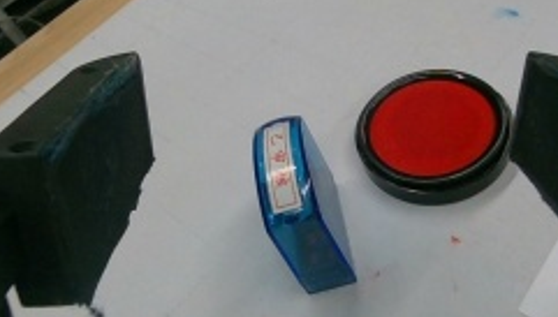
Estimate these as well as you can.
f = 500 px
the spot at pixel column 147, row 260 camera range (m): 0.246
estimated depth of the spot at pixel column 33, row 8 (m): 1.555
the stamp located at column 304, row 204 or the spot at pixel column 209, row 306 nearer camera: stamp located at column 304, row 204
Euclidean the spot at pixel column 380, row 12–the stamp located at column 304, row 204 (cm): 17.3
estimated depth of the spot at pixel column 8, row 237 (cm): 7.3
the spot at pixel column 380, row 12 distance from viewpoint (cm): 29.6
